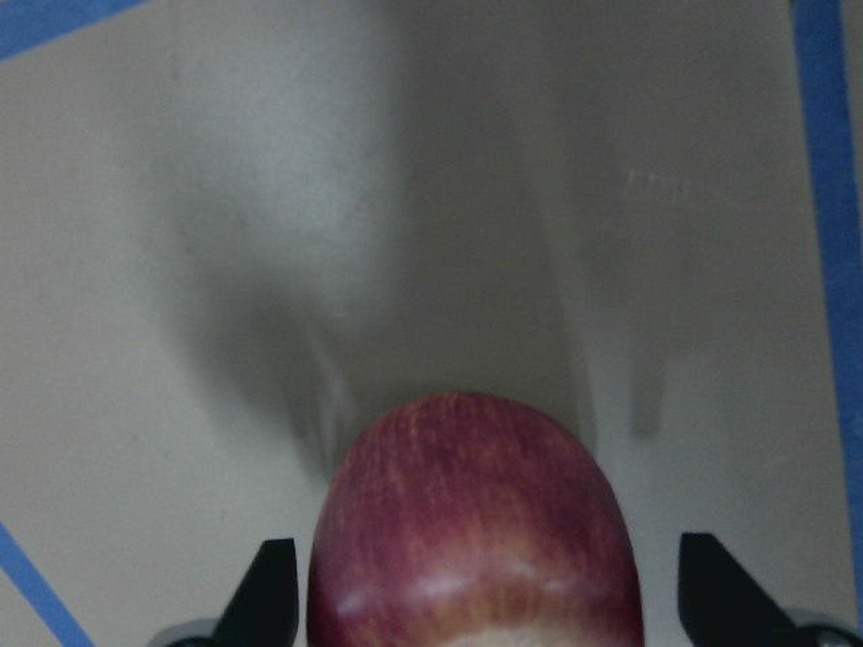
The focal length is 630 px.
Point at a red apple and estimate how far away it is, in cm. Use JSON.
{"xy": [472, 531], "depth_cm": 11.7}
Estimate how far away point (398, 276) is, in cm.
14.7
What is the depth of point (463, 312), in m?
0.151
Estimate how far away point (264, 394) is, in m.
0.159
